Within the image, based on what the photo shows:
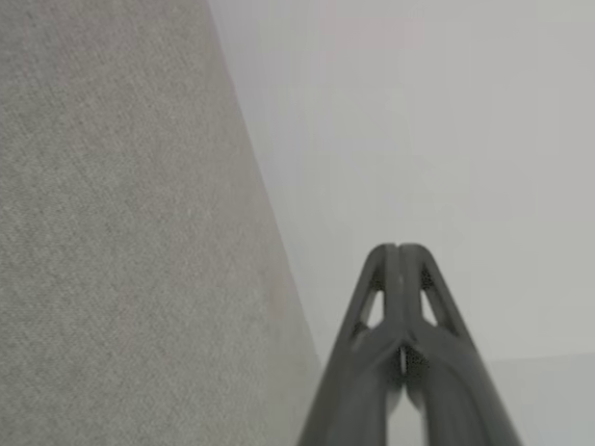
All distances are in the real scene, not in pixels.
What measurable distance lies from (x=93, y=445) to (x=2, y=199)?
0.340 feet

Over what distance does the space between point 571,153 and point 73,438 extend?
506mm

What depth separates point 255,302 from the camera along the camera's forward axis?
376 millimetres

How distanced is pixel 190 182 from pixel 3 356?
0.443ft

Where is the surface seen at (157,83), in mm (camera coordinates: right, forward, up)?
(-71, 278, 73)

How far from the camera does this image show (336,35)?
49.9 centimetres

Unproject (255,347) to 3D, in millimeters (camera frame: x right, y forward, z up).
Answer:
(-27, 368, -85)

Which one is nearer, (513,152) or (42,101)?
(42,101)

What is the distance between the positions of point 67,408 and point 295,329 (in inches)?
10.30

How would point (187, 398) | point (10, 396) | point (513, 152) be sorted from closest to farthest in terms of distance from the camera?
1. point (10, 396)
2. point (187, 398)
3. point (513, 152)

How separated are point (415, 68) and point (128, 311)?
37.0cm

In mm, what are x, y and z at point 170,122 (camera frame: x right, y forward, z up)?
(-66, 287, 54)

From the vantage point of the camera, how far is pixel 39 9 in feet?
0.68

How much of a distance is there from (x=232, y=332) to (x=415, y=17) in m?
0.34

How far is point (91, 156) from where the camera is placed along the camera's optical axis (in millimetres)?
228

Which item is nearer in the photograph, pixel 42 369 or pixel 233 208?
pixel 42 369

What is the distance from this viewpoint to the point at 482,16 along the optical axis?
17.91 inches

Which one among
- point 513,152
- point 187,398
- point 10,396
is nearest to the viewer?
point 10,396

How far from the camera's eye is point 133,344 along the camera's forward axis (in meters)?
0.25

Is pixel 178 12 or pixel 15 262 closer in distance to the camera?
pixel 15 262

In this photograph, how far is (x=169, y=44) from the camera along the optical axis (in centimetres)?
29.1

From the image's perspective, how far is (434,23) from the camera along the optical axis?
1.542 ft

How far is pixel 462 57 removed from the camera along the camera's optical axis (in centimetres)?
48.0
